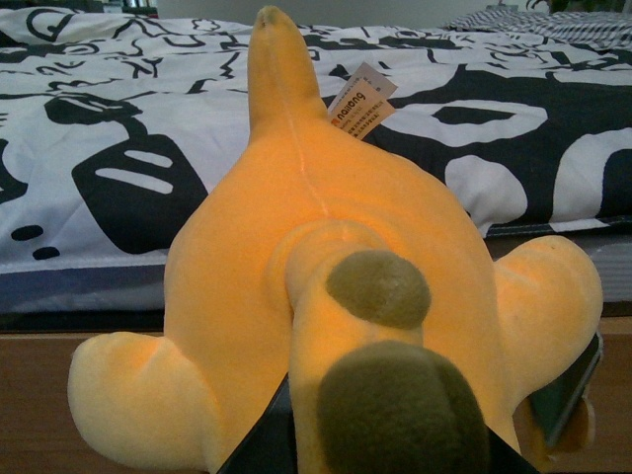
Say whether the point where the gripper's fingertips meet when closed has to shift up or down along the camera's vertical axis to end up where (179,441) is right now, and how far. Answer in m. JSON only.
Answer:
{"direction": "down", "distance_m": 0.037}

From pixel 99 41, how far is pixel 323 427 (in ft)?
3.020

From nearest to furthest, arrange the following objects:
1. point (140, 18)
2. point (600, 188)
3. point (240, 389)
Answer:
1. point (240, 389)
2. point (600, 188)
3. point (140, 18)

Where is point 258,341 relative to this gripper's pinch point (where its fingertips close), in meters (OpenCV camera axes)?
(-0.024, 0.006, 0.010)

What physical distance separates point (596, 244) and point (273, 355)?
24.5cm

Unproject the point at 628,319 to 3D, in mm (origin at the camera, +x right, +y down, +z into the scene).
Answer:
(225, 57, 280)

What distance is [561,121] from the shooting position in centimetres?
27.7

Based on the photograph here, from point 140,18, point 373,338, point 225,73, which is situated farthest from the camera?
point 140,18

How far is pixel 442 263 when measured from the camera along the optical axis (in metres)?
0.126

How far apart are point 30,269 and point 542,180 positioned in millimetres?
316

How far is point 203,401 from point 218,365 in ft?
0.036

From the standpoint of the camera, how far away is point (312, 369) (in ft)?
0.223

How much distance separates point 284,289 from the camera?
4.24 inches

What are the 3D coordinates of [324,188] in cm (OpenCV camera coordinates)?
(0.3, -1.8, 13.6)

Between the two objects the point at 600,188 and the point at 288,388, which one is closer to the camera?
the point at 288,388

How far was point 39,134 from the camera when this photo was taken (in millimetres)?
271

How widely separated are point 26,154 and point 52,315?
10.8 cm

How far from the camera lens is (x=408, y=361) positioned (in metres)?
0.062

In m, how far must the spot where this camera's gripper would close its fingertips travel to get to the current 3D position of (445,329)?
0.030

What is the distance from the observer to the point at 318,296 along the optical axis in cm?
7.0

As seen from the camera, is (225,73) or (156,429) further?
(225,73)

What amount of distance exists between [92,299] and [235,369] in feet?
0.603

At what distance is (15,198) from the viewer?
229mm

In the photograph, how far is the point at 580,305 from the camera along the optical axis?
143 millimetres

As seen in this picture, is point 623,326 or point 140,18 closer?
point 623,326

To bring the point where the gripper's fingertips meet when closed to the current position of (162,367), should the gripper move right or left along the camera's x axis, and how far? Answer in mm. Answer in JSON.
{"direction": "left", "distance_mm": 55}

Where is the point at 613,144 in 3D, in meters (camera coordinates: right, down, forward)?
(0.195, -0.063, 0.254)
